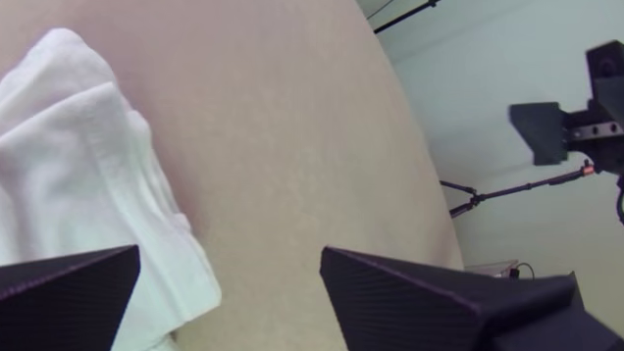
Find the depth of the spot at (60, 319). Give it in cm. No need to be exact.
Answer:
about 5 cm
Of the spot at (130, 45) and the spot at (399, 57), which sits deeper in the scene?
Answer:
the spot at (399, 57)
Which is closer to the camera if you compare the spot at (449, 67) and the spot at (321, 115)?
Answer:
the spot at (321, 115)
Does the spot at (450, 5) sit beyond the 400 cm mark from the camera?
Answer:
nope
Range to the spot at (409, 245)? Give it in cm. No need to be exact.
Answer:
about 46 cm
